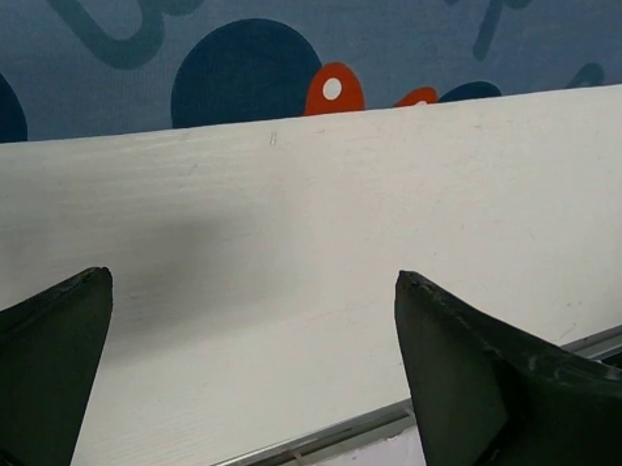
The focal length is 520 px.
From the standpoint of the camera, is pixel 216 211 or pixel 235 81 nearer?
pixel 235 81

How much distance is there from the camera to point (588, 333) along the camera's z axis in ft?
1.48

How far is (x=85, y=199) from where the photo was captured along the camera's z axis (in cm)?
20.8

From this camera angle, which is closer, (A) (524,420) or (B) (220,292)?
(A) (524,420)

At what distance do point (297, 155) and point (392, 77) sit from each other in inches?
2.31

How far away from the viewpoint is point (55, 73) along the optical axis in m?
0.18

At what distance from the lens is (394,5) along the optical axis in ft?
0.76

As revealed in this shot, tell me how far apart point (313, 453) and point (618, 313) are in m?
0.29

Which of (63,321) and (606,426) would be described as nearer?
(606,426)

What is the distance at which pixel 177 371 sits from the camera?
0.27m

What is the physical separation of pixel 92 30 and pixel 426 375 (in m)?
0.16

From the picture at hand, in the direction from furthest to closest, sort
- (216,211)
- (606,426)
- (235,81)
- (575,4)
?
(575,4)
(216,211)
(235,81)
(606,426)

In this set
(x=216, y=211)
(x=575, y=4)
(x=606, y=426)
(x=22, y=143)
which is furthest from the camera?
(x=575, y=4)

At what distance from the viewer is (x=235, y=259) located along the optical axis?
256 mm

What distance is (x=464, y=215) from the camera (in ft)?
1.04

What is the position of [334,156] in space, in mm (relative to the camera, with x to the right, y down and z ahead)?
(11, -38, 256)

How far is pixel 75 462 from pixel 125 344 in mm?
77

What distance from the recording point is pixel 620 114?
34.3cm

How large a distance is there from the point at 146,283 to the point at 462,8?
20.1 cm

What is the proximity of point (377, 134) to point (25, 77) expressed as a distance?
0.16 m

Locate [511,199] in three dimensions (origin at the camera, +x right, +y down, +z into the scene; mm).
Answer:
(125, -21, 331)

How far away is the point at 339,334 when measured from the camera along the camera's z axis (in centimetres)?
31.3

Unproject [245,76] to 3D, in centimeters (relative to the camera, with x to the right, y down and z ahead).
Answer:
(-2.8, -6.6, 21.6)
